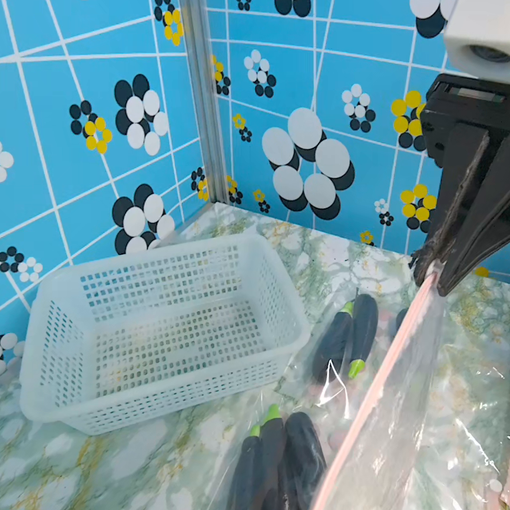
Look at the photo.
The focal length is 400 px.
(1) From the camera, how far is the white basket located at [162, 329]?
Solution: Close to 67.2 cm.
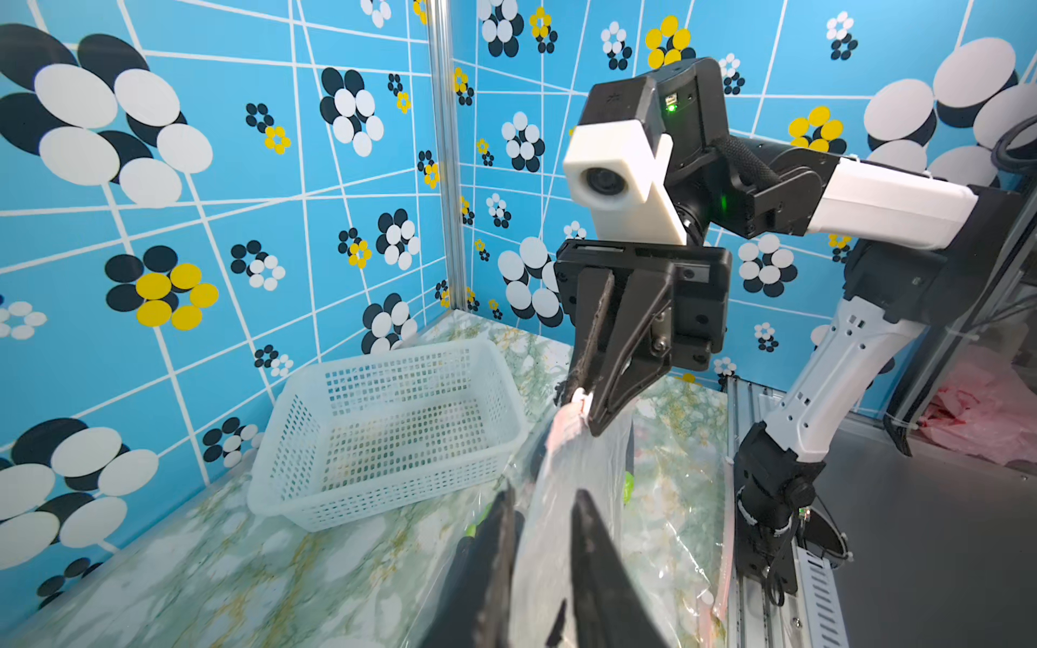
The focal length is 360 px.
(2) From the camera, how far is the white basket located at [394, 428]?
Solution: Close to 65.8 cm.
